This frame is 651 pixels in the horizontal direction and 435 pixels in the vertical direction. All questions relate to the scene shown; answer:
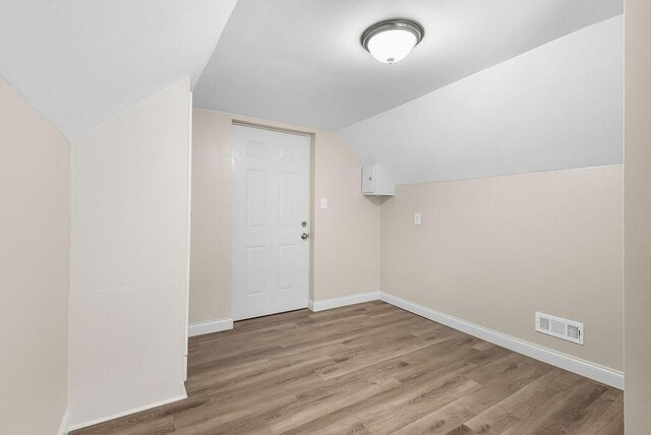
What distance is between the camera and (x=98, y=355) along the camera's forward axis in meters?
1.56

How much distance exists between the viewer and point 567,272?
2180 mm

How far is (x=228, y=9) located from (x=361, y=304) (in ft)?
10.8

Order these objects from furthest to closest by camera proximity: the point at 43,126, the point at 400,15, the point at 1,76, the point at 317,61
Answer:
the point at 317,61 > the point at 400,15 > the point at 43,126 > the point at 1,76

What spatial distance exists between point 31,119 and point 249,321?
101 inches

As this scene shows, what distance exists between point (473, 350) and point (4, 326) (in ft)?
9.31

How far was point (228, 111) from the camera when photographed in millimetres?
2832

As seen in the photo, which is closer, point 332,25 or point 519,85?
point 332,25

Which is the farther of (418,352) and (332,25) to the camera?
(418,352)

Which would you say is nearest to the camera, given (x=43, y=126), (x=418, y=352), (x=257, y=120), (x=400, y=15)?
(x=43, y=126)

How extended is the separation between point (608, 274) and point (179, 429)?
2.84m

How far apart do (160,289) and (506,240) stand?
8.88 feet

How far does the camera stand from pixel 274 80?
7.28 feet

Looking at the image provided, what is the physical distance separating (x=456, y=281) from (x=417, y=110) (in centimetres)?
172

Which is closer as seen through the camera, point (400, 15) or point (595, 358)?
point (400, 15)

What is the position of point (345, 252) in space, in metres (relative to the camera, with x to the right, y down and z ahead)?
(0.25, 0.44, 3.64)

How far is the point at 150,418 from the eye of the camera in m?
1.60

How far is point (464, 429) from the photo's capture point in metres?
1.55

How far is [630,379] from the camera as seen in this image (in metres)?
0.99

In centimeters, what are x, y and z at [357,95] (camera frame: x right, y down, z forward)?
(27, -105, 249)

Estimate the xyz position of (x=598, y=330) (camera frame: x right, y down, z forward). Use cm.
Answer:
(191, 79, 203)

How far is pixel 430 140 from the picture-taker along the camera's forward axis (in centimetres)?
281

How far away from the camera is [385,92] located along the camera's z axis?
2445mm
